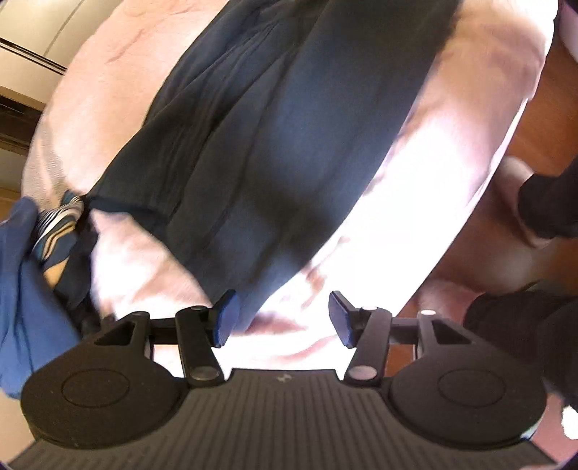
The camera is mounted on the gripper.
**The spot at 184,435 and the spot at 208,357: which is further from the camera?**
The spot at 208,357

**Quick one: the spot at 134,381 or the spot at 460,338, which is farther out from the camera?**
The spot at 460,338

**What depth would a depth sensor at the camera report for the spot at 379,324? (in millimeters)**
~89 mm

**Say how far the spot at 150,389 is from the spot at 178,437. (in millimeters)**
~16 mm

